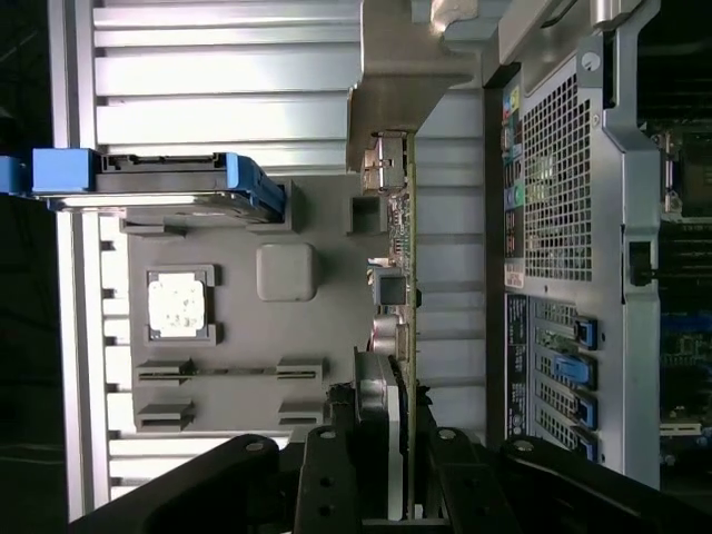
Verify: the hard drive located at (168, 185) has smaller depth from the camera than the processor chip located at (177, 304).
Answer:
Yes.
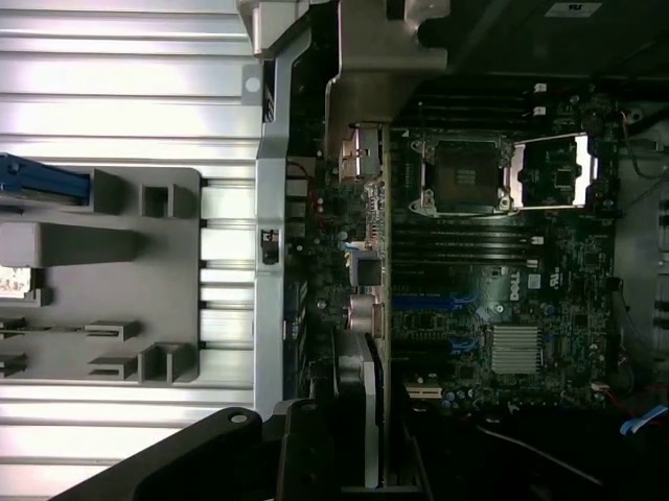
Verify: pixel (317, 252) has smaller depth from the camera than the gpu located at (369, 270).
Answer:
No.
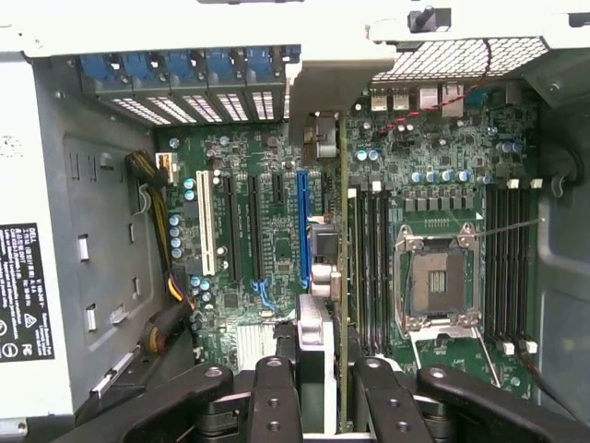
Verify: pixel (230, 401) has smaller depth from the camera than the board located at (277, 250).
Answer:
Yes.
